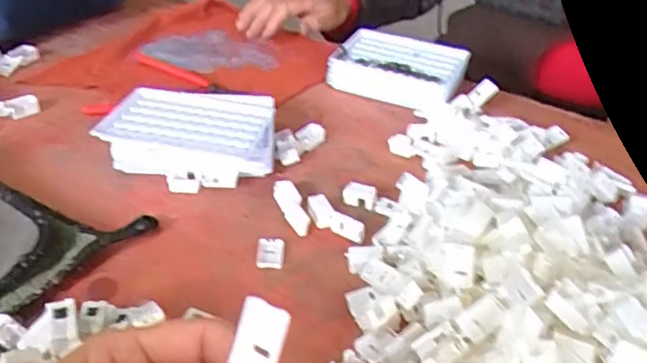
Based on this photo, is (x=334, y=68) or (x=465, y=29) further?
(x=465, y=29)

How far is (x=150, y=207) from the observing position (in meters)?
0.470

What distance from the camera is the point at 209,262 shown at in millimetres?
439

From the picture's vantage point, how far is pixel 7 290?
1.253 feet

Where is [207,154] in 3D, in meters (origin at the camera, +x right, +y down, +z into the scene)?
(-0.092, -0.021, 0.472)

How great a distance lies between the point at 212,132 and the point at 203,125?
18mm

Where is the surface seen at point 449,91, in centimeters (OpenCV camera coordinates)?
(12.8, -9.1, 60.4)

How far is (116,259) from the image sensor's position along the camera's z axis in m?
0.419

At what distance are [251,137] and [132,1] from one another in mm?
432

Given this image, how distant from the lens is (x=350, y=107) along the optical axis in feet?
2.054

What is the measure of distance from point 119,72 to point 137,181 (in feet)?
0.608

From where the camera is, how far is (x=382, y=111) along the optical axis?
611 millimetres

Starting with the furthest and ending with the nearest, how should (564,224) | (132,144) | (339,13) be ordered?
(339,13) > (132,144) > (564,224)

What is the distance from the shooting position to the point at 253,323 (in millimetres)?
207

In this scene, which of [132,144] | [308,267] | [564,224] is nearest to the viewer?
[564,224]

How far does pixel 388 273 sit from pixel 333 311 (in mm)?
46

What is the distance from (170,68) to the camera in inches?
25.83

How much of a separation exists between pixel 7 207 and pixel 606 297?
404mm

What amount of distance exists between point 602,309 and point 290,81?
52.2 cm

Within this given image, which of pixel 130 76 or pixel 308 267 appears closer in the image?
pixel 308 267

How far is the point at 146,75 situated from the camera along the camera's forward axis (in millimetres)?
661

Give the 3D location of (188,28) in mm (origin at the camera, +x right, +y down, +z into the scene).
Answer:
(-183, -208, 806)

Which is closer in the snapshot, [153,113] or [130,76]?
[153,113]
